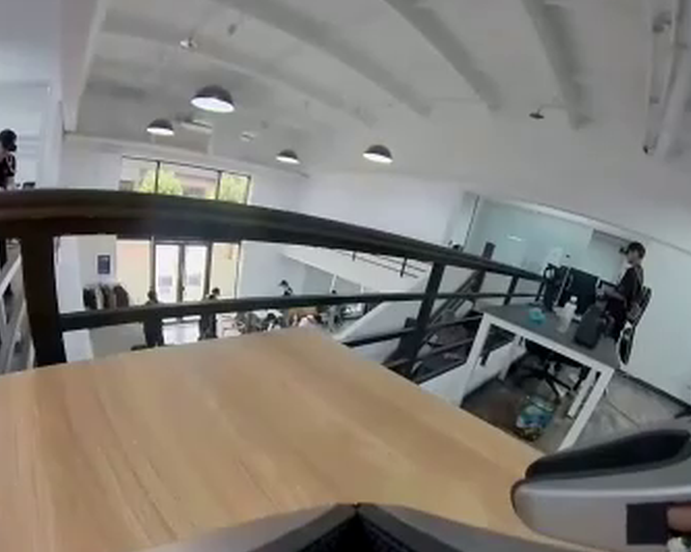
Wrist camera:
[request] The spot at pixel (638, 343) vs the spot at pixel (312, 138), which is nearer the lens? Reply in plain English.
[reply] Of the spot at pixel (638, 343) and the spot at pixel (312, 138), the camera is closer to the spot at pixel (638, 343).
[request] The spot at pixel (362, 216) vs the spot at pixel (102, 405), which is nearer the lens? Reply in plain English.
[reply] Of the spot at pixel (362, 216) and the spot at pixel (102, 405), the camera is closer to the spot at pixel (102, 405).
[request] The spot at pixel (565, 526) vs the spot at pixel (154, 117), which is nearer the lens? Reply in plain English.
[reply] Of the spot at pixel (565, 526) and the spot at pixel (154, 117), the camera is closer to the spot at pixel (565, 526).
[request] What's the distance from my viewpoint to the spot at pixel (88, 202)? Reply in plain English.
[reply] The camera sees the spot at pixel (88, 202) at a depth of 0.46 m.
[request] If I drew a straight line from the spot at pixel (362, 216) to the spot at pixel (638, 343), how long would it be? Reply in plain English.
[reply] The estimated distance from the spot at pixel (638, 343) to the spot at pixel (362, 216) is 5.50 m.
